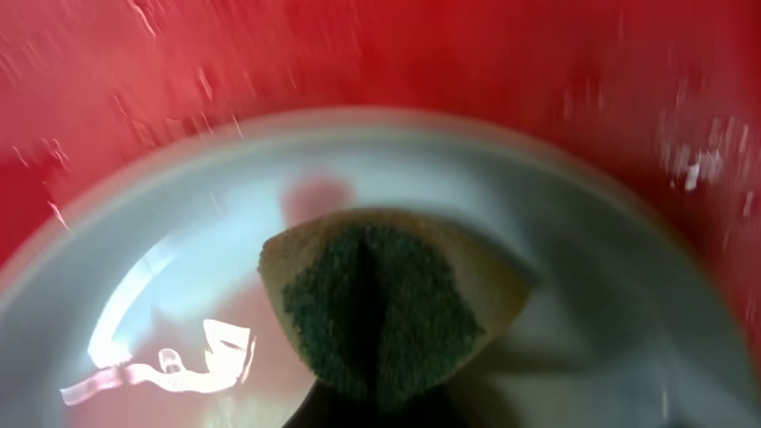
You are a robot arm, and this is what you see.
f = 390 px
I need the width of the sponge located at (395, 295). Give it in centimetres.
4.6
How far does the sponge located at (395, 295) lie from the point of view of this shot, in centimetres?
8.1
